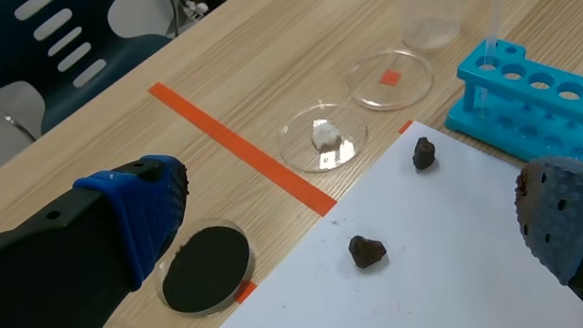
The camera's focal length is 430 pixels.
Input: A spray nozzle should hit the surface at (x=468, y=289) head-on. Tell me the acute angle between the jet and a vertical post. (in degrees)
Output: 0°.
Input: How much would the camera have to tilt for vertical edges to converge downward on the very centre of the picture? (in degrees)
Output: 42°.
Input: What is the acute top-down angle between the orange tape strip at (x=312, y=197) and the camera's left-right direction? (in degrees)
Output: 46°.
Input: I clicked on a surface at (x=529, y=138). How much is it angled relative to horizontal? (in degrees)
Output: 8°.
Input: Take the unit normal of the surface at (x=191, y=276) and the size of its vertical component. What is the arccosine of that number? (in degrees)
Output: 2°.
